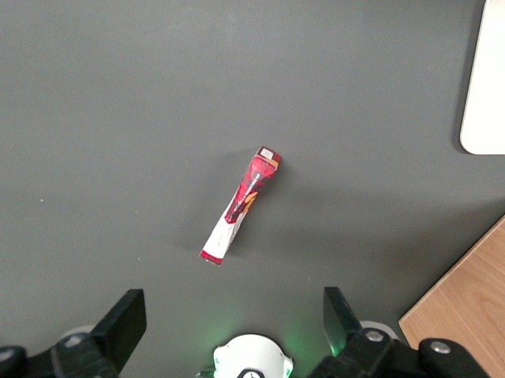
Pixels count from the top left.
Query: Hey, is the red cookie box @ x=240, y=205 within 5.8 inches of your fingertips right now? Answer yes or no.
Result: No.
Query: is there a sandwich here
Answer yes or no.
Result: No.
